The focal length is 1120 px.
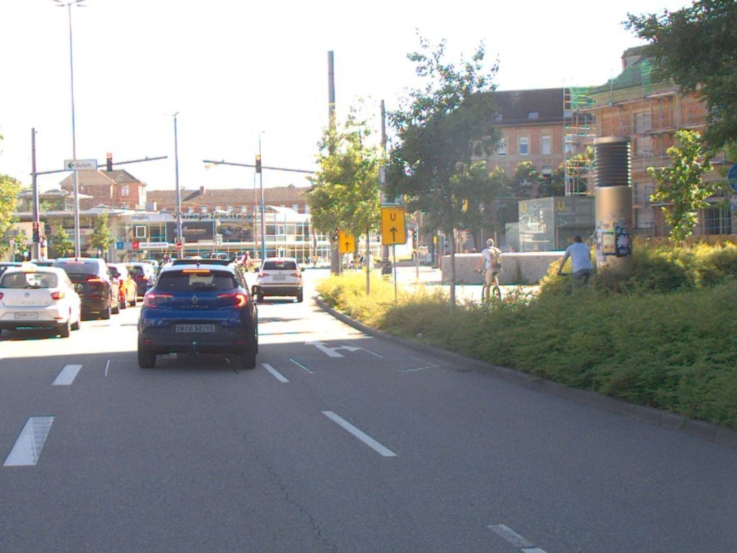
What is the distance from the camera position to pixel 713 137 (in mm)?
9892

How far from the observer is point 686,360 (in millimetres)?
11484

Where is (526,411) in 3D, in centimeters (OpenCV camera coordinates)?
(166, 135, 1191)

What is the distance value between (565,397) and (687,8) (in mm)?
4641

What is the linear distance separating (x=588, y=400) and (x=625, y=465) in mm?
4082

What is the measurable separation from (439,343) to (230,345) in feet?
17.6

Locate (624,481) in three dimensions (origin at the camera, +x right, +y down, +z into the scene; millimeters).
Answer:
(1801, 1382, 8040)

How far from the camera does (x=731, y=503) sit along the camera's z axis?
24.4 feet

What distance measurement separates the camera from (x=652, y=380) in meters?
11.6

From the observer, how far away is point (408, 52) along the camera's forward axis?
21.5 meters

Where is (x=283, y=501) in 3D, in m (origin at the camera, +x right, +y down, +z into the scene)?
(-0.56, 1.41, 7.39)

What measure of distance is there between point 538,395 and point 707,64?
14.9ft

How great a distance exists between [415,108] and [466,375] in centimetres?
689

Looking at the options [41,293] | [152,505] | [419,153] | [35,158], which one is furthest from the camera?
[35,158]

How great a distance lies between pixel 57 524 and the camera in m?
6.75

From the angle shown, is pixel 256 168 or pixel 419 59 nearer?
pixel 419 59

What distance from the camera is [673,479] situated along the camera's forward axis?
326 inches

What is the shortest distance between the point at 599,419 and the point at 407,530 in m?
5.06

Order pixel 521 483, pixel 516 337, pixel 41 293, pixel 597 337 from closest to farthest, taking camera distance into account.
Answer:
pixel 521 483
pixel 597 337
pixel 516 337
pixel 41 293

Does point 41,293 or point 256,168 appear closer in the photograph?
point 41,293

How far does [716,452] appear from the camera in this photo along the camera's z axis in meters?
9.45

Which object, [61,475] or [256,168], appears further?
[256,168]

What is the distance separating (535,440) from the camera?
1008 cm
